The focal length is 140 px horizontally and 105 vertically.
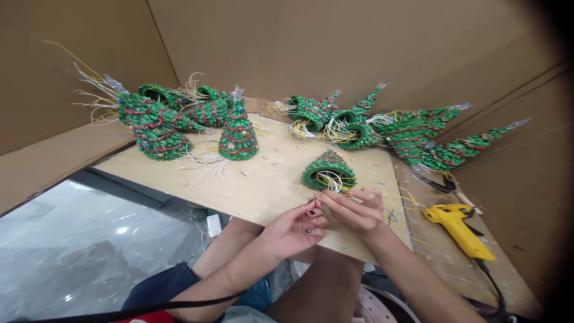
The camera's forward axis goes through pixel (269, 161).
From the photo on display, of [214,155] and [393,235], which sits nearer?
[393,235]

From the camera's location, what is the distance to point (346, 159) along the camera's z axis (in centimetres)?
41.8

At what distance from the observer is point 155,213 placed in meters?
0.932

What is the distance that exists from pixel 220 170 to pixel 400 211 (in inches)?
16.51

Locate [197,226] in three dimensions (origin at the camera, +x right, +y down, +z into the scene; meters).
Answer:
(-0.439, 0.525, 0.870)

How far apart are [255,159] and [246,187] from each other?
0.101 metres

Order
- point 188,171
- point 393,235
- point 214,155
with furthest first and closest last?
point 214,155 → point 188,171 → point 393,235

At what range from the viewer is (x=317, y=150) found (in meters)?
0.426

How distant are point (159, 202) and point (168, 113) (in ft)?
2.884

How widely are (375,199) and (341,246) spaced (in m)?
0.141

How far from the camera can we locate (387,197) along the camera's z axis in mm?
334

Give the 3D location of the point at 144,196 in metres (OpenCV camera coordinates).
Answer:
(-0.740, 0.270, 0.841)

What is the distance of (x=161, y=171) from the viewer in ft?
1.018

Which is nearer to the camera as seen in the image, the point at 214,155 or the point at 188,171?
the point at 188,171

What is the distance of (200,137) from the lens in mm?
400

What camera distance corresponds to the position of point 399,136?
1.315 feet

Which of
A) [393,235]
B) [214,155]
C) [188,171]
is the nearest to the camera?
[393,235]

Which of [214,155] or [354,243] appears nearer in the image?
[354,243]

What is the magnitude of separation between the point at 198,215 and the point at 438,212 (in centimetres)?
97.7

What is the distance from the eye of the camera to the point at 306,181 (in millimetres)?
306

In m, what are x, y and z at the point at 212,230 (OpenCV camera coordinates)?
(-0.336, 0.535, 0.835)

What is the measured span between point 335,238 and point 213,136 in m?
0.420

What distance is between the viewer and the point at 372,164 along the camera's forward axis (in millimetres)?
421
